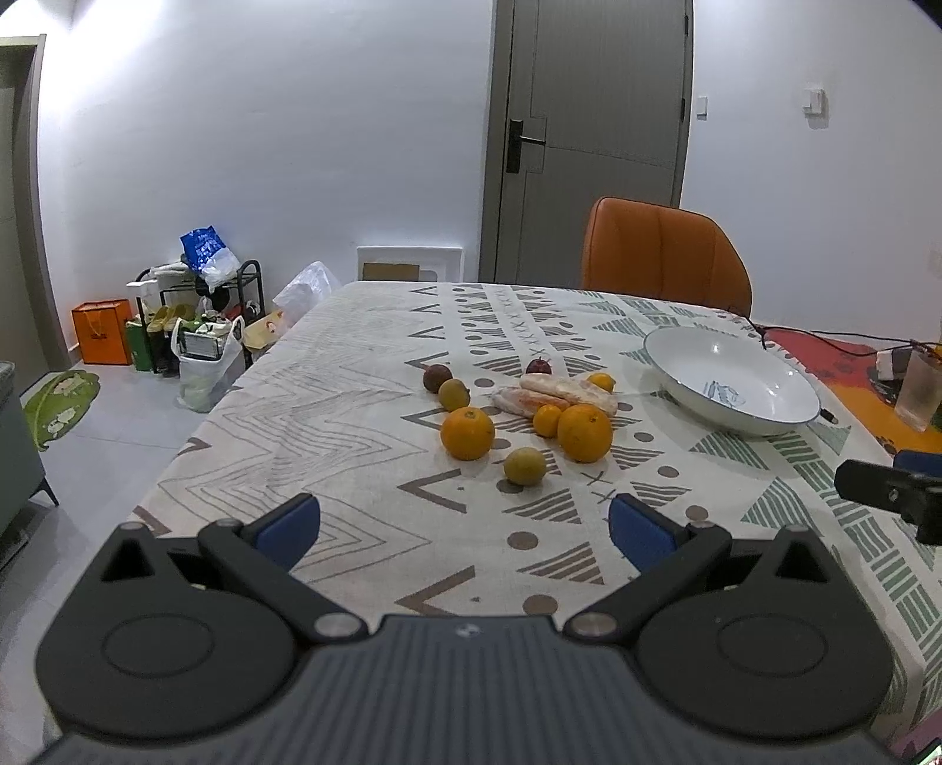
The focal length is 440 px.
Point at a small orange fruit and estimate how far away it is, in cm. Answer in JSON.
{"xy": [465, 434], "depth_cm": 30.7}
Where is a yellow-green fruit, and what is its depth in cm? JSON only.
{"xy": [524, 466], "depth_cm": 29.1}
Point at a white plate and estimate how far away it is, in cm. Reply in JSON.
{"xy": [724, 378], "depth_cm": 44.9}
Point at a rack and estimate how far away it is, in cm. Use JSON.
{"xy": [246, 277], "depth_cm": 177.9}
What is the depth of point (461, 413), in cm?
31.3
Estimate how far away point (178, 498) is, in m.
0.252
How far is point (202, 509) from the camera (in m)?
0.248
